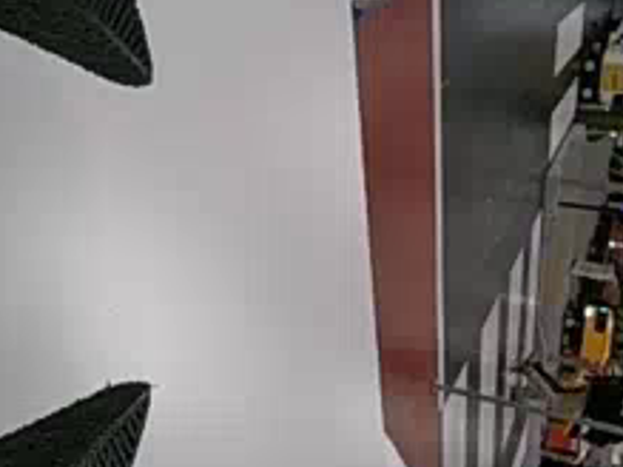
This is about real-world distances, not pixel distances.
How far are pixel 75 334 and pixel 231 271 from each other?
0.398 feet

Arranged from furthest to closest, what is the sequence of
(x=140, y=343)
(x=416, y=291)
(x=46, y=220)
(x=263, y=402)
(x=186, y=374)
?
(x=416, y=291) → (x=263, y=402) → (x=186, y=374) → (x=140, y=343) → (x=46, y=220)

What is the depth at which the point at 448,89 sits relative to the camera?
3334 millimetres

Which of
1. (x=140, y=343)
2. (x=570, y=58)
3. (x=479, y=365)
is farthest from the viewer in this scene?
(x=570, y=58)

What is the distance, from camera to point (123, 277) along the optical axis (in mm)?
338

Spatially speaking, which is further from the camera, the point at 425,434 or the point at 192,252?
the point at 425,434

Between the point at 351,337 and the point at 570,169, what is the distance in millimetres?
7617

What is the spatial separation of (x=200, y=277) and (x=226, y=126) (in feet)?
0.311

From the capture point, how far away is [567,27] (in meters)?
6.310

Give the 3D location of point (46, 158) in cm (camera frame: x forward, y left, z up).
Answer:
(28.9, 11.5, 3.3)

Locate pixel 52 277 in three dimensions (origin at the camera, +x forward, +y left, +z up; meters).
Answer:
(0.301, 0.118, -0.020)

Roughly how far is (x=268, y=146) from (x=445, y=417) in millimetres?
4168

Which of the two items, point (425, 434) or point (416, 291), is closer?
point (416, 291)

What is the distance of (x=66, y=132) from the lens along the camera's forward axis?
0.969 ft

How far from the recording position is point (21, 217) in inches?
11.13

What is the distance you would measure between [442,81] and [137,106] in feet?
10.152

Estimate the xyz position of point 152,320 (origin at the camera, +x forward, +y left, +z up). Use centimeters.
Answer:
(36.0, 8.8, -4.9)

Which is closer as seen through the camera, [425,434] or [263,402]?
[263,402]

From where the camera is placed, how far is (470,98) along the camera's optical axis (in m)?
3.687

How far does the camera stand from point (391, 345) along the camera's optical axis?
10.926 ft

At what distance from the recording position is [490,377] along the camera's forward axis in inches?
208.33

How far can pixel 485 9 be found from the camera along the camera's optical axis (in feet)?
12.156

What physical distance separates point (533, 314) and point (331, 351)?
22.051ft
